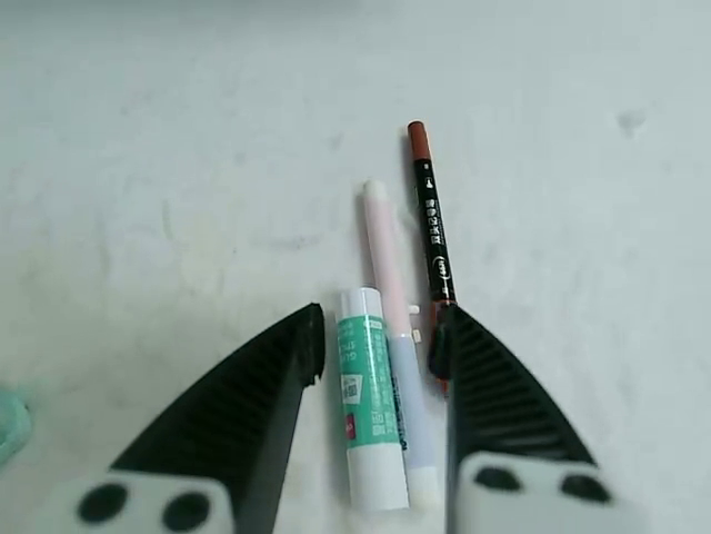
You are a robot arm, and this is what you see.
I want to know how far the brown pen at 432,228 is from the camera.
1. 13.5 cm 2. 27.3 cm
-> 2
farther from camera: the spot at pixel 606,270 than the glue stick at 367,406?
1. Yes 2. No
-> 1
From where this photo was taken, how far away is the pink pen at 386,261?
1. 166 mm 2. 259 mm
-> 2
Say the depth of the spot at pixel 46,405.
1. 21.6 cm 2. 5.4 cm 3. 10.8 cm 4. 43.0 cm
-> 1
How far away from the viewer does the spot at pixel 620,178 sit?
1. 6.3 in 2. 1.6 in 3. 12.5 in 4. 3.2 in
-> 3
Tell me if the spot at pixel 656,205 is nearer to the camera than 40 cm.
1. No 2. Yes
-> 2
